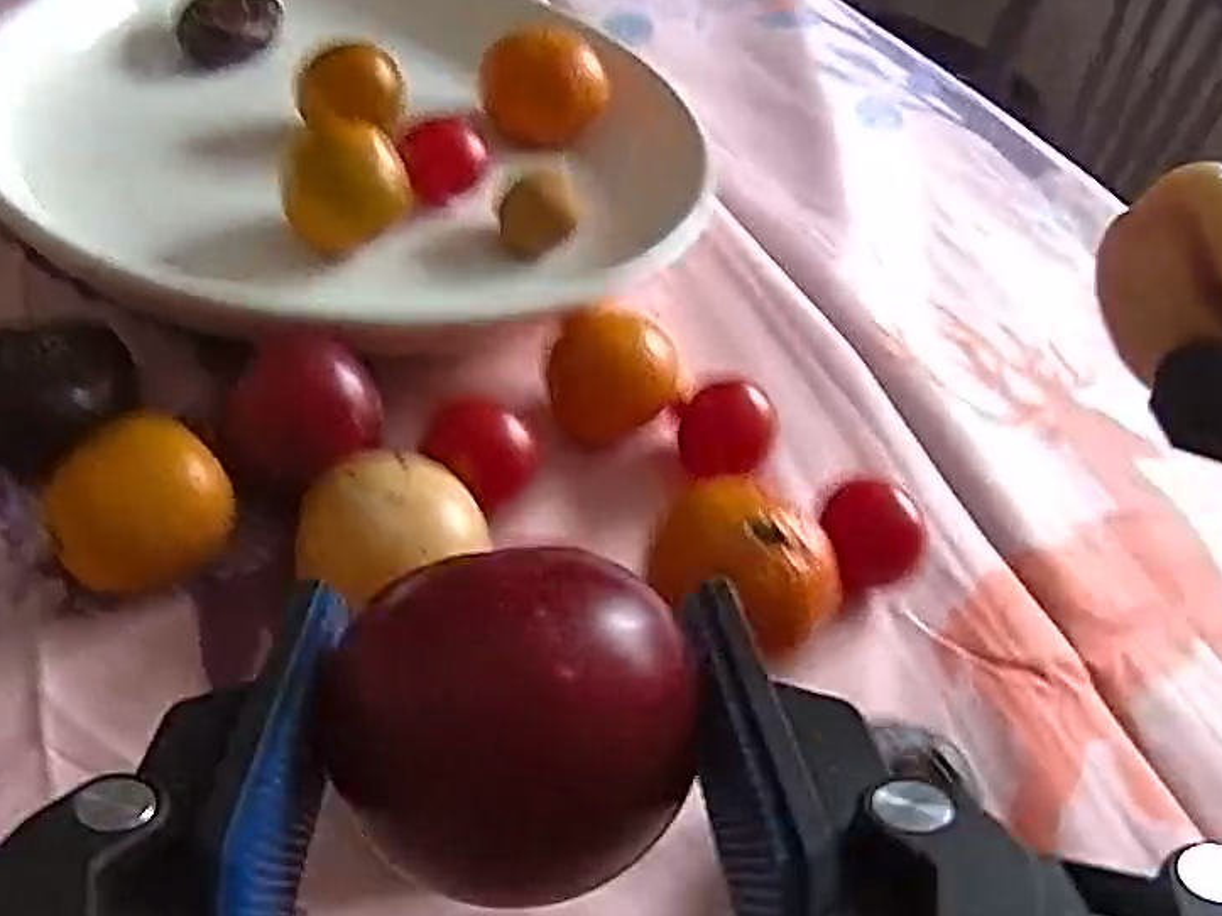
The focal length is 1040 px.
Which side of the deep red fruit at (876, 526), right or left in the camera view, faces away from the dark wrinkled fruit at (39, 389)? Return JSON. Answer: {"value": "right"}
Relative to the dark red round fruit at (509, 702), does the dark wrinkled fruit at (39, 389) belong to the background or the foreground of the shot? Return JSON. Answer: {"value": "the background"}
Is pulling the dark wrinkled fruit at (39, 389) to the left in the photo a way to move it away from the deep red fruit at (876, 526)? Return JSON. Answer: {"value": "yes"}
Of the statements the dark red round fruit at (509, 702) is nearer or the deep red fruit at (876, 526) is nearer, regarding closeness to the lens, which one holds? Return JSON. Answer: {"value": "the dark red round fruit is nearer"}
